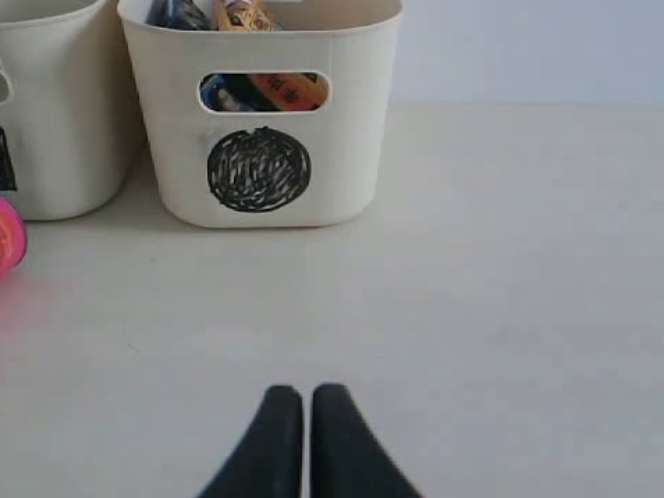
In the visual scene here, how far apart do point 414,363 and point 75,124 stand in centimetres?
26.8

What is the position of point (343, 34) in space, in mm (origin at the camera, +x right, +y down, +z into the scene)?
(6, -123, 393)

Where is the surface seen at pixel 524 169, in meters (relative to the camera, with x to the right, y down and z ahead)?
(0.157, -0.066, 0.569)

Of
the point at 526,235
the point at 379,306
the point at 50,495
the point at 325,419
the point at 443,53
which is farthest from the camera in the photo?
the point at 443,53

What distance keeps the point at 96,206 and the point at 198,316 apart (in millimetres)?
147

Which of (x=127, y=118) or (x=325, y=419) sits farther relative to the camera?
(x=127, y=118)

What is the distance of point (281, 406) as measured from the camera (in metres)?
0.108

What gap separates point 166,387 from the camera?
363mm

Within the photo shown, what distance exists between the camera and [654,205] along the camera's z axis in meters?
0.525

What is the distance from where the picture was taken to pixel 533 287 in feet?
1.442

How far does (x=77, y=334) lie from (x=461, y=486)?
0.229m

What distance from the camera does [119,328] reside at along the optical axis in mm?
400

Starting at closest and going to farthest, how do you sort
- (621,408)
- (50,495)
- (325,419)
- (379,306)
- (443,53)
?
(325,419), (50,495), (621,408), (379,306), (443,53)

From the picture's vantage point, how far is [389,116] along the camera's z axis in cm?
65.1

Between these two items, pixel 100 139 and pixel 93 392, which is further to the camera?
pixel 100 139

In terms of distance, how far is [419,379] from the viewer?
372mm

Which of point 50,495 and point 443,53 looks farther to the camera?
point 443,53

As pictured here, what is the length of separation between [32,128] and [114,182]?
3.28 inches

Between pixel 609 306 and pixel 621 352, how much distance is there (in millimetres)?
41

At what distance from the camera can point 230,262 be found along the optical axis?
0.455 metres

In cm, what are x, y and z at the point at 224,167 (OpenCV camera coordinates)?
(-7.0, -5.3, 44.7)

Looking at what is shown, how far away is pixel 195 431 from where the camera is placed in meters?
0.340

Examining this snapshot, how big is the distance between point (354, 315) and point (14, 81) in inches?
9.79
